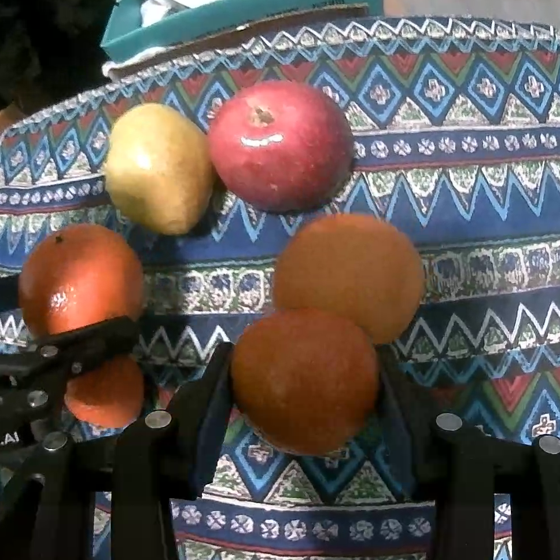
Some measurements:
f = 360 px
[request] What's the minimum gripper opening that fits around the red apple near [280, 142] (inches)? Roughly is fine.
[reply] The width of the red apple near [280, 142] is 3 inches.
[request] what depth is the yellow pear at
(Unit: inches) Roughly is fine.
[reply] The yellow pear sits 7 inches from the camera.
